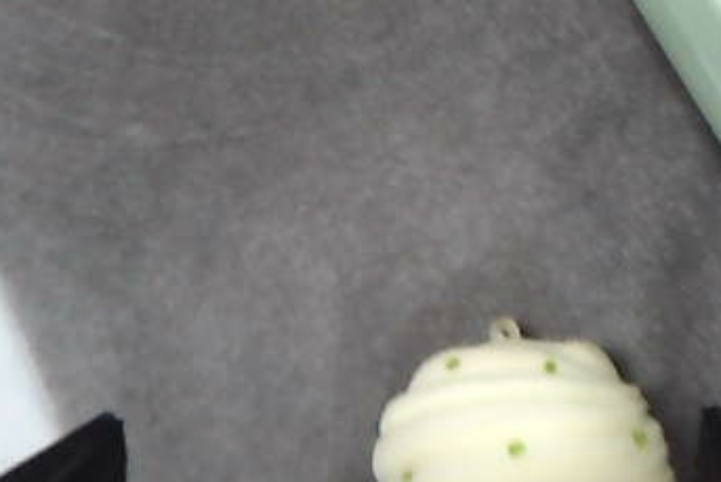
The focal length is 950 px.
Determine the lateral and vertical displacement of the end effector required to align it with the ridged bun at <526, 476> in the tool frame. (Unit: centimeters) It's 1.9 centimeters to the right and 3.2 centimeters down.
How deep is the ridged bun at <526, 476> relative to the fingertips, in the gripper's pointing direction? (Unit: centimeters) About 3.6 centimeters, forward only.
